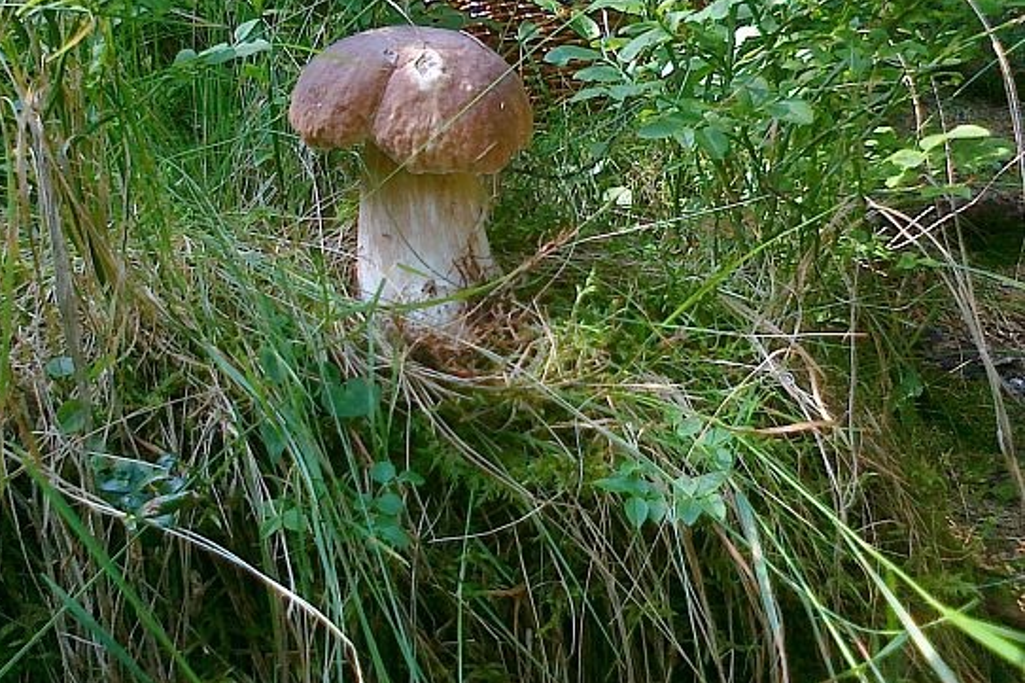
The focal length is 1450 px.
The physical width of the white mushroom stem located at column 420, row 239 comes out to 0.068 m.
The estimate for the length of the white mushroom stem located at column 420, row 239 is 0.099 m.
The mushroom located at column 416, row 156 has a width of 0.105 m.
